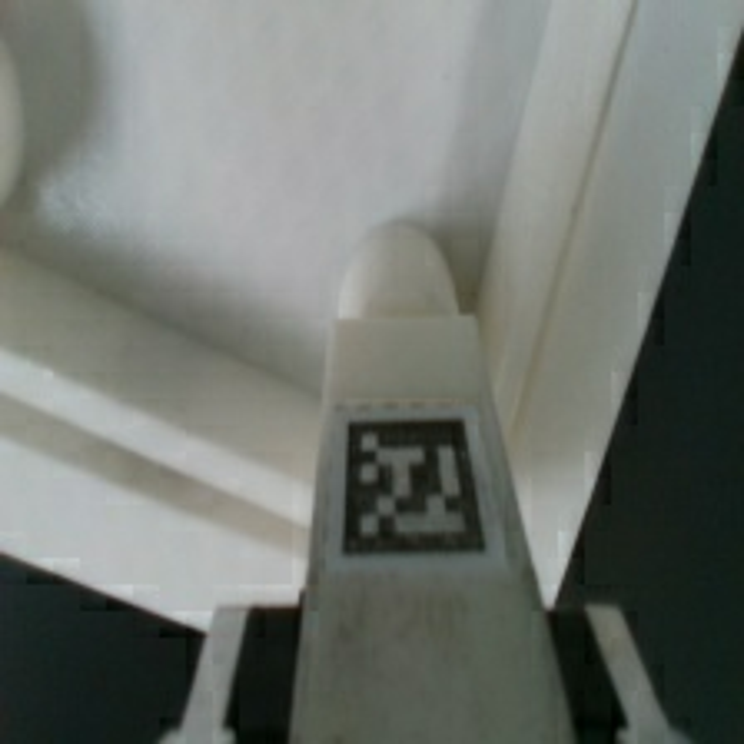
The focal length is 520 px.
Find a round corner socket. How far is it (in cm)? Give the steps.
Location: (396, 270)
Edges: (350, 270), (446, 270)
Size in the image = 446 - 350 = 96 px
Physical size: about 2.4 cm
Depth = focal length * physical size / size in the image = 520 * 2.4 / 96 = 13.0 cm
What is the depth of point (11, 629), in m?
0.17
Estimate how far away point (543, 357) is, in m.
0.12
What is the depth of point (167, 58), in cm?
12.5
